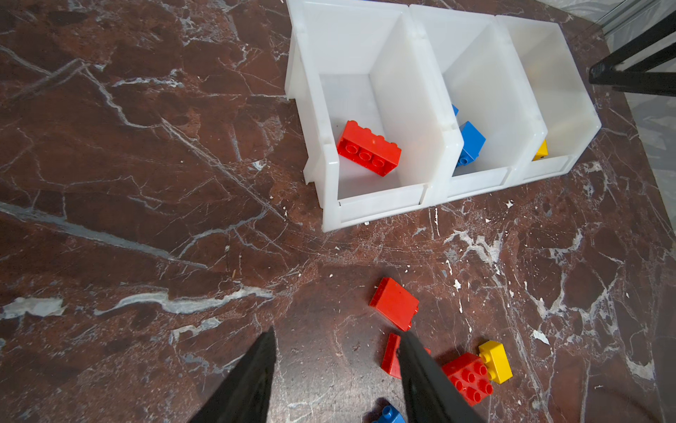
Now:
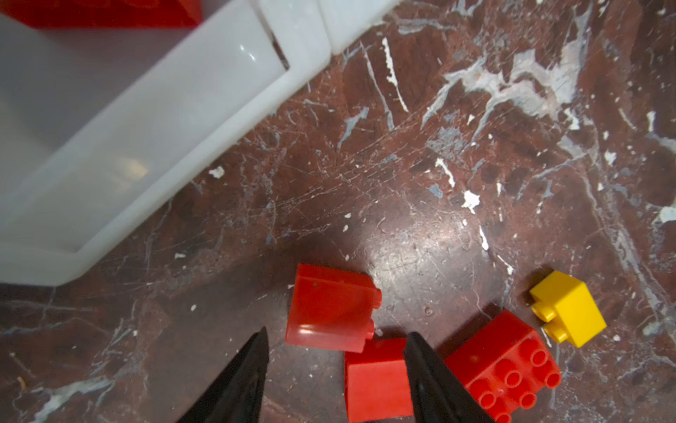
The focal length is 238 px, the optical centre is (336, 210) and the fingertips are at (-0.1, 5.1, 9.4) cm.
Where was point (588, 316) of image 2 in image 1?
[505, 368]
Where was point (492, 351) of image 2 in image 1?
[461, 364]
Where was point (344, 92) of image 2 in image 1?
[419, 218]
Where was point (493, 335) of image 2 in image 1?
[461, 359]
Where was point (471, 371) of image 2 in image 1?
[451, 372]
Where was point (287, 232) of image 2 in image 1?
[383, 260]
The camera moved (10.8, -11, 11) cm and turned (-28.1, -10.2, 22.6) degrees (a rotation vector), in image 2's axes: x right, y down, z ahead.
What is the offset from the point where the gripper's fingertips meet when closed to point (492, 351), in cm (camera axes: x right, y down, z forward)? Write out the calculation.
Same point in image 1: (461, 364)
Lens distortion: small
With the camera's turn undone = (461, 364) rotated by (28.1, 10.2, -22.6) degrees = (529, 178)
Disparity in y = 178 − 351 = -173 px
Pixels from centre = 178 − 210 = -32 px
Depth = (focal length × move down − pixels from centre × move ahead) / disparity = (238 × (-11) − (-32) × 11) / (-173) = (-2618 − (-352)) / (-173) = -2266 / (-173) = 13.1 cm
Right of the camera ≈ 8.6 cm
Down from the camera ≈ 7.3 cm
From the fingertips = (right, down, depth) − fingertips = (8.6, 7.3, 13.1) − (-0.1, 5.1, 9.4) = (8.7, 2.2, 3.7) cm
If I closed now, would that point be between the fingertips? no
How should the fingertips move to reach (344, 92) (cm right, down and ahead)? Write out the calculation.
Same point in image 1: (419, 218)
Lens distortion: small
With the camera's turn undone = (419, 218) rotated by (28.1, 10.2, -22.6) degrees = (457, 37)
Disparity in x = 457 − 344 = 113 px
Pixels from centre = 457 − 336 = 121 px
Depth = (focal length × move right − pixels from centre × move ahead) / disparity = (238 × 10.8 − 121 × 11) / 113 = (2570.4 − 1331) / 113 = 1239.4 / 113 = 11.0 cm
Right of the camera ≈ 0.4 cm
Down from the camera ≈ -5.1 cm
From the fingertips = (right, down, depth) − fingertips = (0.4, -5.1, 11.0) − (-0.1, 5.1, 9.4) = (0.5, -10.2, 1.6) cm
If I closed now, would that point be between the fingertips? no
